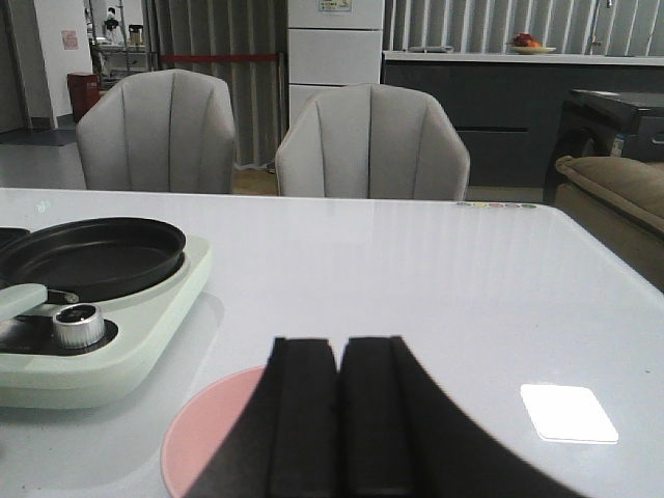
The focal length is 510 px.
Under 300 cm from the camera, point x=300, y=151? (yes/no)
yes
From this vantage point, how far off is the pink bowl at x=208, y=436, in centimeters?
Maybe 32.1 cm.
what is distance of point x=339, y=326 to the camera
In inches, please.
20.5 in, roughly.
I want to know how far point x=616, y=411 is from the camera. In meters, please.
I'd estimate 0.411 m.
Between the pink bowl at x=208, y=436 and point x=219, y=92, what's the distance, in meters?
1.403 m
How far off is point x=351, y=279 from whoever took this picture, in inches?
Roughly 24.6 in from the viewpoint.
